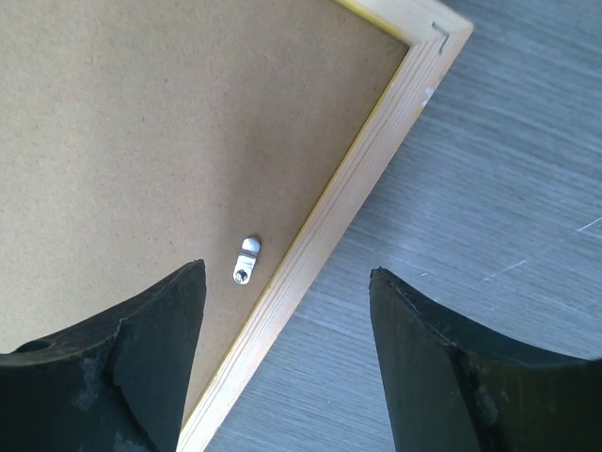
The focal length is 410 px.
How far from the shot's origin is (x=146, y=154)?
0.589 feet

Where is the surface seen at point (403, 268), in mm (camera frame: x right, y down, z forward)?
(48, 20, 191)

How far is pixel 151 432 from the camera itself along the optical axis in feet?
0.314

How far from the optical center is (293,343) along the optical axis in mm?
208

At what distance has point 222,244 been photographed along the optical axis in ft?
0.629

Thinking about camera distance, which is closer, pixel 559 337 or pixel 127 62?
pixel 127 62

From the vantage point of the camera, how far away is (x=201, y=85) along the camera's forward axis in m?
0.169

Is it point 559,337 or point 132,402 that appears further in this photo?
point 559,337

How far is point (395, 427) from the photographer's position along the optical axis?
11.0 cm

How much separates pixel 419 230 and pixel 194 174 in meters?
0.104

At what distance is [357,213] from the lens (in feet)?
0.603

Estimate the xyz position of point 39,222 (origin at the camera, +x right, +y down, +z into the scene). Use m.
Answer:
(-0.126, -0.002, 0.192)

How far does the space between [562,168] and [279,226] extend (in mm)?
124

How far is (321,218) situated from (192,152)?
0.211 ft

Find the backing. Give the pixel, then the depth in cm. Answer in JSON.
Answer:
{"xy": [79, 141], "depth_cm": 17.9}

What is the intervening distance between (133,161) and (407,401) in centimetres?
14.9

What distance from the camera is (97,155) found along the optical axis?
18.1 cm

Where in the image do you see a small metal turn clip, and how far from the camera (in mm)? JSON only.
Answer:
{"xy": [246, 259], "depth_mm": 191}

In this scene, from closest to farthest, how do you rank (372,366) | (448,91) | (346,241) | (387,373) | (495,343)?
1. (495,343)
2. (387,373)
3. (448,91)
4. (346,241)
5. (372,366)
